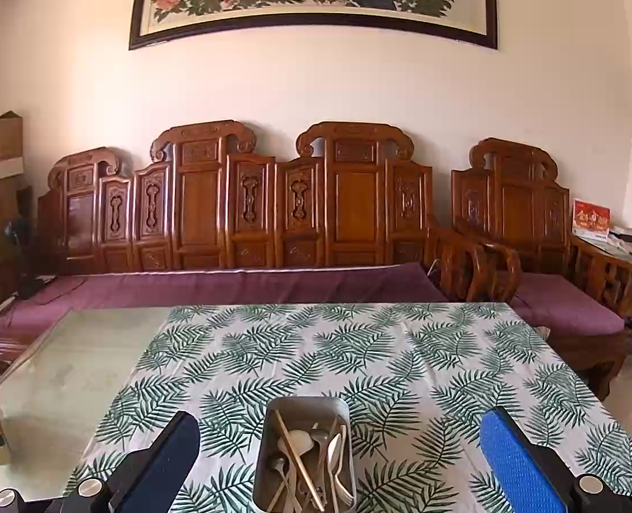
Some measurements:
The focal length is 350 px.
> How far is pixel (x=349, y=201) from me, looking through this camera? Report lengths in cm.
151.8cm.
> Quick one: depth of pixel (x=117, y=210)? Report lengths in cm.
Approximately 153.2cm.
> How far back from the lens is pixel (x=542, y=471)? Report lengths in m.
Somewhere near 0.059m.
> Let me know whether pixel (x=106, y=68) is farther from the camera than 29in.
Yep.
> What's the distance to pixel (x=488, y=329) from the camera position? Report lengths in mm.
775mm or so.
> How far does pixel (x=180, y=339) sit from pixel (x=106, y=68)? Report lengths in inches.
It's about 62.1in.
